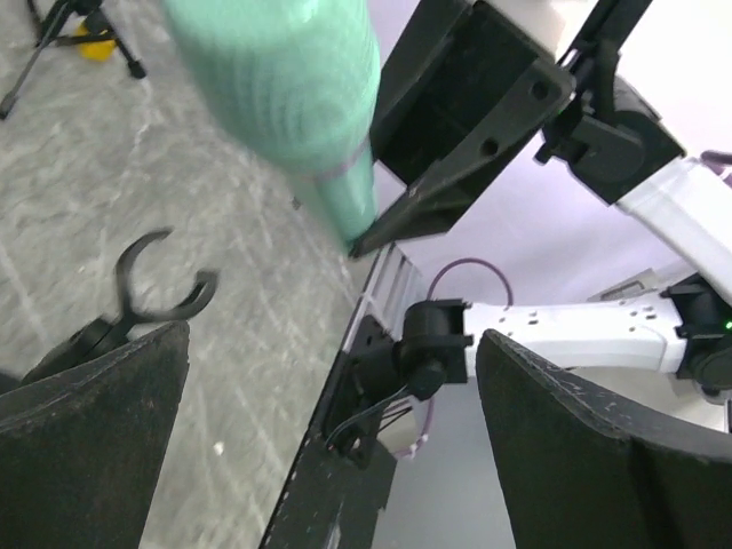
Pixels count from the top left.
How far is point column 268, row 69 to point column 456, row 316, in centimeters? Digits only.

43.8

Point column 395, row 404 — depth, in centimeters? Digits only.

59.9

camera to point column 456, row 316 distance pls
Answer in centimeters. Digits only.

50.9

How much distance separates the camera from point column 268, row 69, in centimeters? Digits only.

9.3

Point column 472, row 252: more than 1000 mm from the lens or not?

no

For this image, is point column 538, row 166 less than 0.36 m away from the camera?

no

